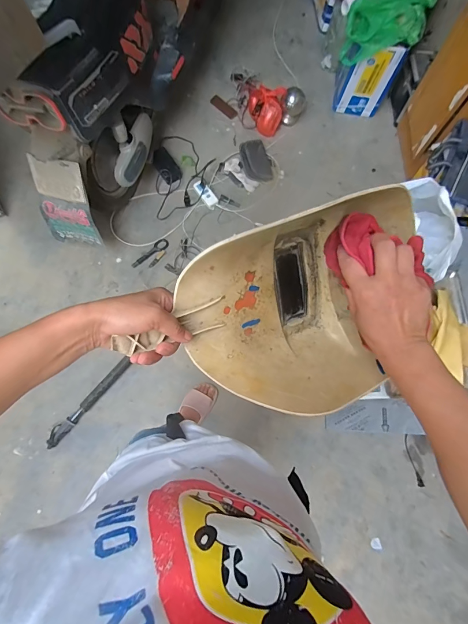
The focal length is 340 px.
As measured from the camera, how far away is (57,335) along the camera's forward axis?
33.3cm

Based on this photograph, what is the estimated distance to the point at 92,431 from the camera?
4.497 ft

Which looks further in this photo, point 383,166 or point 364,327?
point 383,166

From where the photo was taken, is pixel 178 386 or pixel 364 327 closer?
pixel 364 327

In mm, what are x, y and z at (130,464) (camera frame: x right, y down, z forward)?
(-126, 187, 414)

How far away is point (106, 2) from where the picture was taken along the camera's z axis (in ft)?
3.40

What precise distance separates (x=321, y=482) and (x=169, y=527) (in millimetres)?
1261

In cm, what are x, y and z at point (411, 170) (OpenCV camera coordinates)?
(85.6, -68.1, 162.7)

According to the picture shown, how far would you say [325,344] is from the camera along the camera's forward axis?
19.50 inches

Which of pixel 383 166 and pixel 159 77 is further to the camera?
pixel 383 166

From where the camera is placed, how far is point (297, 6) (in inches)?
84.81

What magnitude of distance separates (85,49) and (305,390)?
1197mm

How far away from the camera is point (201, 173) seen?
167.2cm

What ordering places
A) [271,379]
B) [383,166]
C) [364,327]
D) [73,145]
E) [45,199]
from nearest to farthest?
[364,327]
[271,379]
[73,145]
[45,199]
[383,166]

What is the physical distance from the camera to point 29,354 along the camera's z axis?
1.073 ft

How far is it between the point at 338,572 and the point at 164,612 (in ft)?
4.53

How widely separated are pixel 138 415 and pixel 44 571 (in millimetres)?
1300

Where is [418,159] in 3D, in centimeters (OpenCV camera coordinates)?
(85.6, -70.9, 157.2)

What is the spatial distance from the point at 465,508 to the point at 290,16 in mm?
2710

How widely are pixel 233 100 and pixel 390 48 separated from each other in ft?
2.56

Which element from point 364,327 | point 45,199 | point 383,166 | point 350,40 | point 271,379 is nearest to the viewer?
point 364,327

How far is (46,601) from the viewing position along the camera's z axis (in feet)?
0.53

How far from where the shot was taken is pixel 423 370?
0.35m
